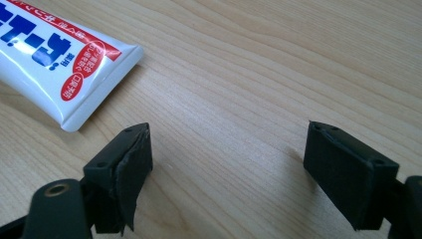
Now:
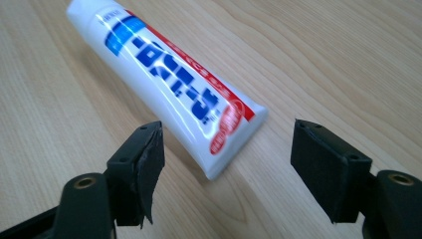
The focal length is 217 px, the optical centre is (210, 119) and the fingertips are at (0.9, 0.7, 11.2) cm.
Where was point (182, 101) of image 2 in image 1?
[20, 49]
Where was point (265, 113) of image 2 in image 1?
[138, 51]
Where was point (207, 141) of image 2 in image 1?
[57, 87]
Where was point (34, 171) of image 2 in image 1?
out of view
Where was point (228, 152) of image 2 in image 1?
[90, 97]
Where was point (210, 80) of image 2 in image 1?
[58, 24]
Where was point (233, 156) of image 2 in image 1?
[102, 101]
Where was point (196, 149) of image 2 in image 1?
[42, 98]
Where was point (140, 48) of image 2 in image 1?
out of view
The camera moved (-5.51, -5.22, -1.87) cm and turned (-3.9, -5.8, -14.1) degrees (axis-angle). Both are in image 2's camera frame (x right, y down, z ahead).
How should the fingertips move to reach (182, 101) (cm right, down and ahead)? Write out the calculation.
In image 1: (20, 49)
Lens distortion: small
Corrected for the turn = (20, 49) rotated by (3.9, 5.8, 14.1) degrees = (73, -2)
Parallax in x = 73 - 182 = -109 px
Pixels from centre = 73 - 210 = -137 px
Depth = (focal length * move right - pixels from centre * move ahead) / parallax = (217 * (-5.51) - (-137) * (-1.87)) / (-109) = (-1195.67 - 256.19) / (-109) = -1451.86 / (-109) = 13.3 cm
Right of the camera = (x - centre x) * depth / focal length = (182 - 210) * 13.3 / 217 = -1.7 cm
Down from the camera = (y - centre y) * depth / focal length = (101 - 119) * 13.3 / 217 = -1.1 cm
Offset = (right, down, depth) - fingertips = (-1.7, -1.1, 13.3) - (0.9, 0.7, 11.2) = (-2.6, -1.8, 2.1) cm
Between the fingers? no
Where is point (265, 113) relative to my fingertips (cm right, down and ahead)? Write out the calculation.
In image 1: (138, 51)
Lens distortion: small
Corrected for the turn = (138, 51) rotated by (3.9, 5.8, 14.1) degrees = (180, 23)
Parallax in y = 23 - 113 = -90 px
Pixels from centre = 23 - 119 = -96 px
Depth = (focal length * move down - pixels from centre * move ahead) / parallax = (217 * (-5.22) - (-96) * (-1.87)) / (-90) = (-1132.74 - 179.52) / (-90) = -1312.26 / (-90) = 14.6 cm
Right of the camera = (x - centre x) * depth / focal length = (265 - 210) * 14.6 / 217 = 3.7 cm
Down from the camera = (y - centre y) * depth / focal length = (113 - 119) * 14.6 / 217 = -0.4 cm
Offset = (right, down, depth) - fingertips = (3.7, -0.4, 14.6) - (0.9, 0.7, 11.2) = (2.8, -1.1, 3.4) cm
Between the fingers? no
